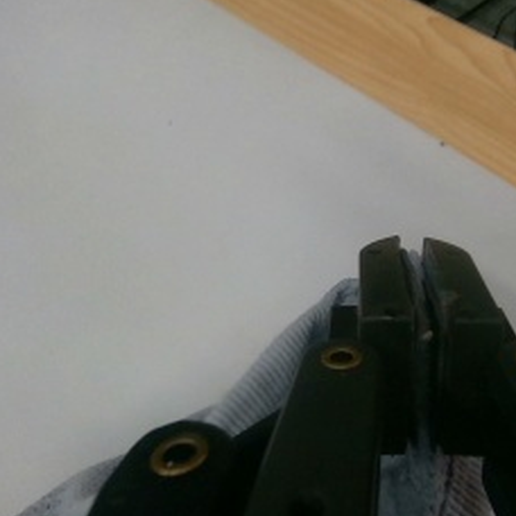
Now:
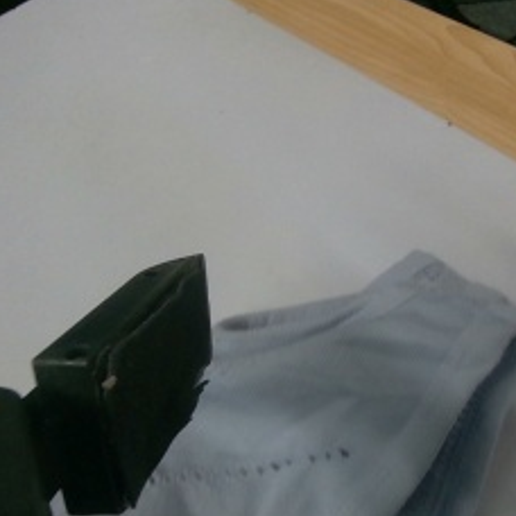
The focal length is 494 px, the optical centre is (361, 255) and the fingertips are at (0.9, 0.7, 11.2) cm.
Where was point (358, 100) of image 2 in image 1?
[333, 111]
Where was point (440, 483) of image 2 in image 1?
out of view
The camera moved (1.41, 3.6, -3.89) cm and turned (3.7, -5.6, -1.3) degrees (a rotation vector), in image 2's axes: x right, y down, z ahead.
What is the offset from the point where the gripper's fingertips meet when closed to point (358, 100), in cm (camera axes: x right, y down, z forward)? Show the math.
Same point in image 1: (333, 111)
Lens distortion: small
With the camera's turn undone = (333, 111) rotated by (-3.7, 5.6, 1.3) degrees = (384, 145)
Parallax in y = 145 - 100 = 45 px
Pixels from centre = 145 - 255 = -110 px
Depth = (focal length · move down - pixels from centre · move ahead) / parallax = (494 · 3.6 - (-110) · (-3.89)) / 45 = (1778.4 - 427.9) / 45 = 1350.5 / 45 = 30.0 cm
Right of the camera = (x - centre x) · depth / focal length = (358 - 361) · 30.0 / 494 = -0.2 cm
Down from the camera = (y - centre y) · depth / focal length = (100 - 255) · 30.0 / 494 = -9.4 cm
From the fingertips = (right, down, depth) - fingertips = (-0.2, -9.4, 30.0) - (0.9, 0.7, 11.2) = (-1.1, -10.1, 18.8) cm
If I closed now, would that point be between the fingertips? no
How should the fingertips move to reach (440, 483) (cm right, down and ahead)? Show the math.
Same point in image 1: out of view, so can't triangulate
Depth by eye ≈ 16.2 cm
Right of the camera = (x - centre x) · depth / focal length = (440 - 361) · 16.2 / 494 = 2.6 cm
Down from the camera = (y - centre y) · depth / focal length = (483 - 255) · 16.2 / 494 = 7.5 cm
From the fingertips = (right, down, depth) - fingertips = (2.6, 7.5, 16.2) - (0.9, 0.7, 11.2) = (1.7, 6.8, 5.0) cm
If I closed now, would that point be between the fingertips? no
